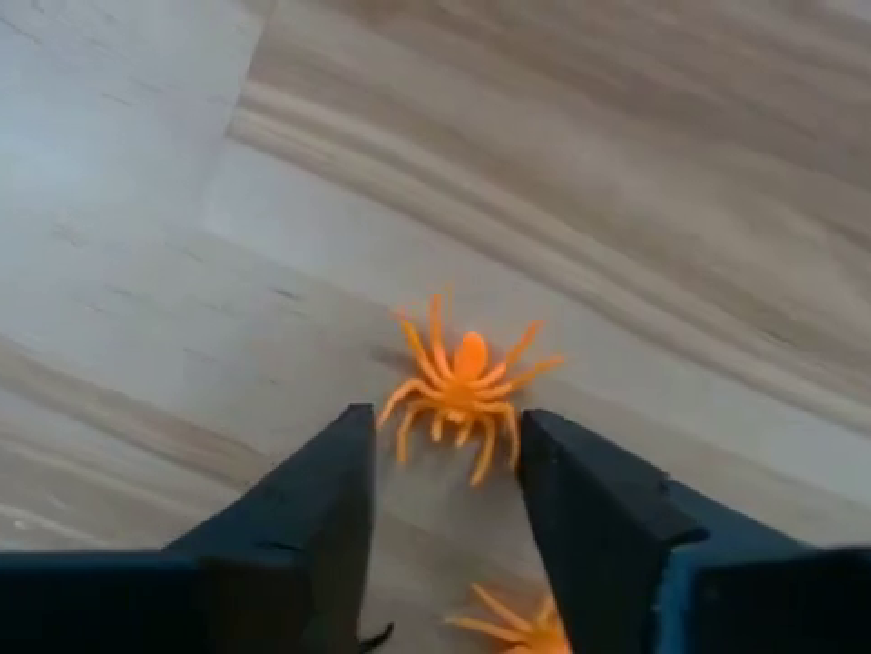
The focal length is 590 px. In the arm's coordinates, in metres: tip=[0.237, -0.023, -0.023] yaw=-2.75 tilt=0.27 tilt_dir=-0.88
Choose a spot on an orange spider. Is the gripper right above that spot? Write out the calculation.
Orange spider: pixel (458, 386)
Where the gripper would land: (459, 430)
Gap right in the image ≈ 0.000 m
Gap up in the image ≈ 0.010 m
Image right, in the arm's axes = (cos(yaw), sin(yaw)) = (cos(-2.75), sin(-2.75)) = (-0.924, -0.382)
Image up, in the arm's axes = (-sin(yaw), cos(yaw)) = (0.382, -0.924)
Move = gap right × image right + gap up × image up = 0.000 × (-0.924, -0.382) + 0.010 × (0.382, -0.924) = (0.004, -0.009) m
New position = tip + move = (0.237, -0.023) + (0.004, -0.009) = (0.241, -0.032) m
Length of the move = √(0.004² + (-0.009)²) = 0.010 m
Lined up (within 0.02 m)? 0.010 < 0.02, so yes
